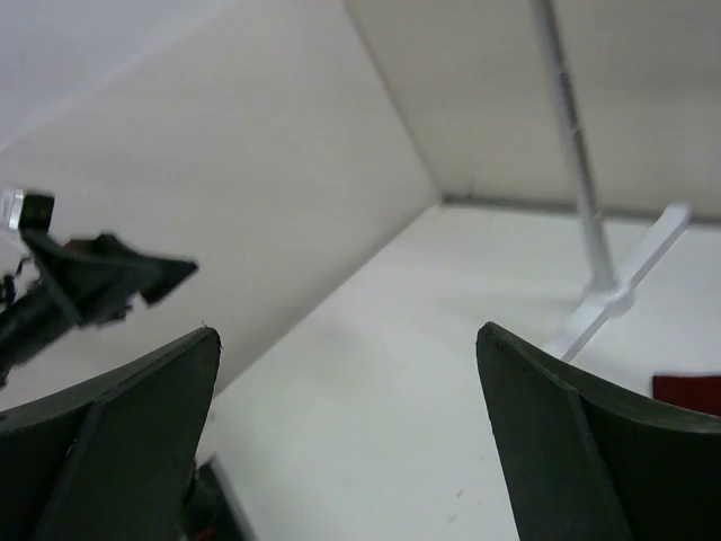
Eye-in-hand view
In terms of distance from the camera, by what margin does the spot at (419, 229) exceed the spot at (559, 167)? Answer in a sentence.
The offset in depth of the spot at (419, 229) relative to the spot at (559, 167) is 20.2 centimetres.

How distant is the spot at (419, 229) from the spot at (584, 99)? Answer in a sentence.
The distance separating the spot at (584, 99) and the spot at (419, 229) is roughly 41.5 centimetres.

ok so the spot at (206, 389) and the spot at (584, 99), which one is further away from the camera in this shot
Answer in a sentence.
As for the spot at (206, 389) and the spot at (584, 99), the farther away is the spot at (584, 99).

From the camera, how far is the spot at (543, 234)? Answer in a sentence.
The picture puts the spot at (543, 234) at a depth of 75.3 centimetres.

Please report the distance between the lens and the spot at (624, 312). Answer in a sentence.
Relative to the camera, the spot at (624, 312) sits at a depth of 55.4 centimetres.

Estimate, in the real 3D scene, the distance from the spot at (546, 99) to the spot at (624, 312). Answer in a sentence.
The vector from the spot at (546, 99) to the spot at (624, 312) has a length of 37.0 centimetres.

Check whether the distance from the camera to the spot at (546, 99) exceeds 200 centimetres. Return a boolean.
False

How far apart are the spot at (206, 389) and the spot at (543, 234) in real space, point to point? Answer in a sentence.
From the spot at (206, 389) to the spot at (543, 234) it is 72.0 centimetres.

